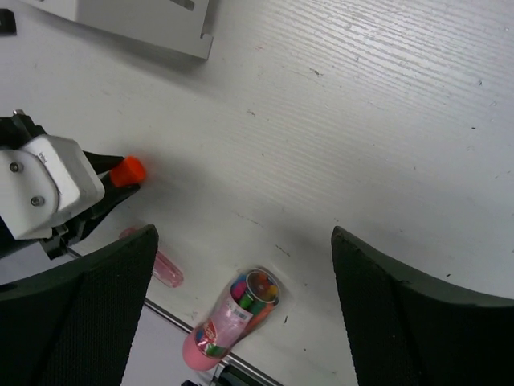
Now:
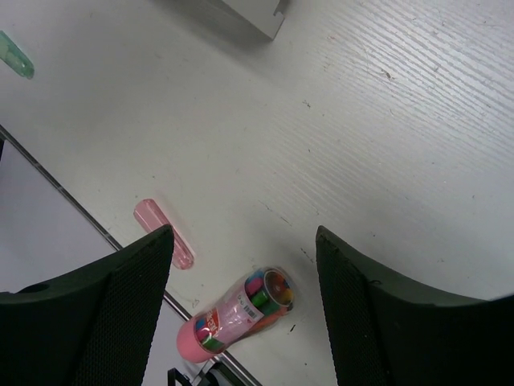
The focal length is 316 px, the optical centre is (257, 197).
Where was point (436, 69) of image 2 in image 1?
[357, 59]
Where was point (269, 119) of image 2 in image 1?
[221, 133]
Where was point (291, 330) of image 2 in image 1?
[284, 321]
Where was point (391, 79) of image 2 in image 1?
[320, 75]
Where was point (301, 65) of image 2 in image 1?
[238, 78]
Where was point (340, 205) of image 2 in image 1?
[301, 199]
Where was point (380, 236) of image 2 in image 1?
[343, 220]
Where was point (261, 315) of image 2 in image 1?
[250, 315]
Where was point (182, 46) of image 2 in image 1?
[127, 80]
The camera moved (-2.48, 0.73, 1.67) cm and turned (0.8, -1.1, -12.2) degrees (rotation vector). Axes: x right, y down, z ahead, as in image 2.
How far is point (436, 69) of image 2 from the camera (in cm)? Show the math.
Same point in image 1: (357, 59)
Lens distortion: small
With the camera's turn undone = (357, 59) rotated by (-0.8, 1.1, 12.2) degrees = (390, 88)
Shift in x = 390 - 436 = -46 px
Pixels from centre = 390 - 257 = 133 px
Depth = (focal length × move right - pixels from centre × move ahead) / shift = (316 × (-2.48) - 133 × 1.67) / (-46) = (-783.68 - 222.11) / (-46) = -1005.79 / (-46) = 21.9 cm
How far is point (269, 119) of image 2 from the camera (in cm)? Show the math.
Same point in image 1: (221, 133)
Lens distortion: small
With the camera's turn undone = (221, 133) rotated by (-0.8, 1.1, 12.2) degrees = (241, 132)
Shift in x = 241 - 269 = -28 px
Pixels from centre = 241 - 257 = -16 px
Depth = (focal length × move right - pixels from centre × move ahead) / shift = (316 × (-2.48) - (-16) × 1.67) / (-28) = (-783.68 - (-26.72)) / (-28) = -756.96 / (-28) = 27.0 cm
